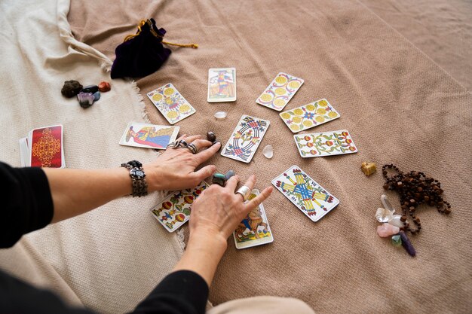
### distance from camera to the card with yellow coins at 309,115? [meters] Tell me briefly.
Close to 0.91 meters.

### distance from camera to the brown wooden bead necklace at 415,193? [meters] Tell me briefly.
Close to 0.78 meters.

### distance from camera to the purple velvet pouch at 140,52? [meters] Tell me briefly.
Close to 0.98 meters.

### distance from camera to the spot at pixel 415,96? [meters] Tell me briefly.
Close to 0.93 meters.

